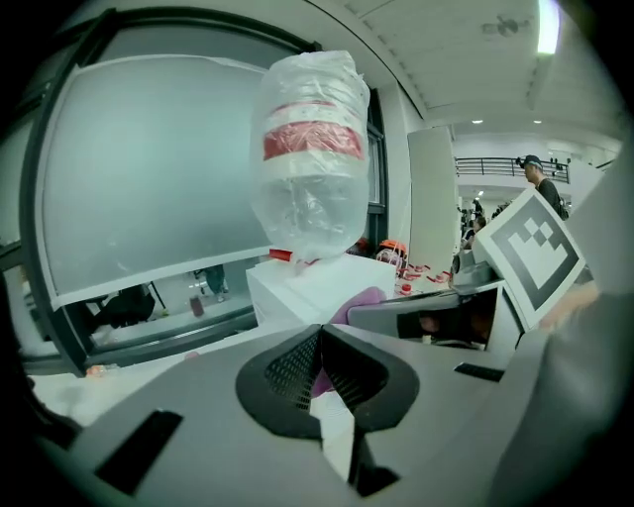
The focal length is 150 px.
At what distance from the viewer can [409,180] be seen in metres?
1.24

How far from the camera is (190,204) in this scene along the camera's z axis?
542 millimetres

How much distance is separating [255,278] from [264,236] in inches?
21.38

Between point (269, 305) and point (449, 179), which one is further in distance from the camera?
point (449, 179)

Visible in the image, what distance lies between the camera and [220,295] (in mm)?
778

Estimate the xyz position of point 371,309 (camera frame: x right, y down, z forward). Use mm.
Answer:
(47, 50, 123)

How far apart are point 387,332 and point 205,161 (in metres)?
0.88

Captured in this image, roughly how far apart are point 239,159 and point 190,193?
294 mm

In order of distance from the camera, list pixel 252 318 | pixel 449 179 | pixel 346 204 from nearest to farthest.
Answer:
pixel 346 204 → pixel 252 318 → pixel 449 179

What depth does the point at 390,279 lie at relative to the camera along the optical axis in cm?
34.5

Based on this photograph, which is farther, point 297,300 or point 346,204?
point 346,204

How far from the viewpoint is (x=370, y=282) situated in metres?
0.27

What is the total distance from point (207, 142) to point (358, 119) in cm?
72.6

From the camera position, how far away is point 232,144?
1.962ft

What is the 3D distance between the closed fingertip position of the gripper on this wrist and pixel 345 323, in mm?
49

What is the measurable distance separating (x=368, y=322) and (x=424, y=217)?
4.863ft

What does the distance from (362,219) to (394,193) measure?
1.38 metres

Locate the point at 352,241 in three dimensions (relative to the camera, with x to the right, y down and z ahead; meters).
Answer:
(0.069, -0.024, 0.302)

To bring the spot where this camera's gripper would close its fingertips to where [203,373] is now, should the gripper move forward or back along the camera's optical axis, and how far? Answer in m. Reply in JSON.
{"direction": "back", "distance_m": 0.064}

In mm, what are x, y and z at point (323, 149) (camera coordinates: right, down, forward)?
(8, -165, 209)

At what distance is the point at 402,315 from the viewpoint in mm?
99

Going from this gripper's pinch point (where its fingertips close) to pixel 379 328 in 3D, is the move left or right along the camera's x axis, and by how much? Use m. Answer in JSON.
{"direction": "right", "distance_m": 0.044}

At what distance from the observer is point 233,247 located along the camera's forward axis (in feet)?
2.33

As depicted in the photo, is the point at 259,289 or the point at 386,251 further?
the point at 386,251

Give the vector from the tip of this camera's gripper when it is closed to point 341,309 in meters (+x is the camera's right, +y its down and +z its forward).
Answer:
(0.017, 0.009, 0.048)

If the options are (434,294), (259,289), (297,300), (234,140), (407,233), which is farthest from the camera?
(407,233)

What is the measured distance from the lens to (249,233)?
755mm
